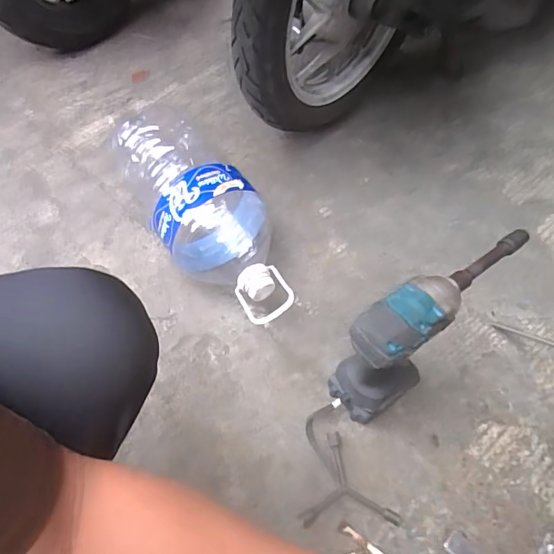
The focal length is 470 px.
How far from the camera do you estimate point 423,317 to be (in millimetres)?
516

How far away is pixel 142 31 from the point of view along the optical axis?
1259mm

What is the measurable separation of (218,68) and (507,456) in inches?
40.51

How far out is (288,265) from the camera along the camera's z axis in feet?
2.710

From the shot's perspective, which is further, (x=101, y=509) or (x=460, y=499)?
(x=460, y=499)

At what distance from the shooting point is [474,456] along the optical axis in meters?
0.677

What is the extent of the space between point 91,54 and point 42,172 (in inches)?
20.09

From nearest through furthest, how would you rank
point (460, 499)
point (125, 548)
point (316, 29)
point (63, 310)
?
point (125, 548)
point (63, 310)
point (460, 499)
point (316, 29)

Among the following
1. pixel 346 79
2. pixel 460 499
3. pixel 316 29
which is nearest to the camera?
pixel 460 499

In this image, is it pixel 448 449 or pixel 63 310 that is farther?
pixel 448 449

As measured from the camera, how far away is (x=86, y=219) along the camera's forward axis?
857 mm

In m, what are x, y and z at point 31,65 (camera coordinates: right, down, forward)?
(-0.663, -0.570, 1.147)

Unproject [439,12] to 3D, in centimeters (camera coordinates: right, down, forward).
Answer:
(22.2, -37.6, 68.8)

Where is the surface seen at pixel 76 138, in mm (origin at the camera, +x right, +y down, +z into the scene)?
(-457, -314, 989)

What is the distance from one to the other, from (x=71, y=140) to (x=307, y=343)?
27.10 inches

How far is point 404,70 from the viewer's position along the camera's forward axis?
1.179m

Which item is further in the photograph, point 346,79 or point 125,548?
point 346,79

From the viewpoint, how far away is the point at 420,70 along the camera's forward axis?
3.868 feet

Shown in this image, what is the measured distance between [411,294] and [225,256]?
372 mm

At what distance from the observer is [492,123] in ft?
3.598

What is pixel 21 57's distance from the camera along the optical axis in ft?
3.814

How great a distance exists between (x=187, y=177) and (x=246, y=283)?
18.6cm

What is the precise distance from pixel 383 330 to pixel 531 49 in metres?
1.163
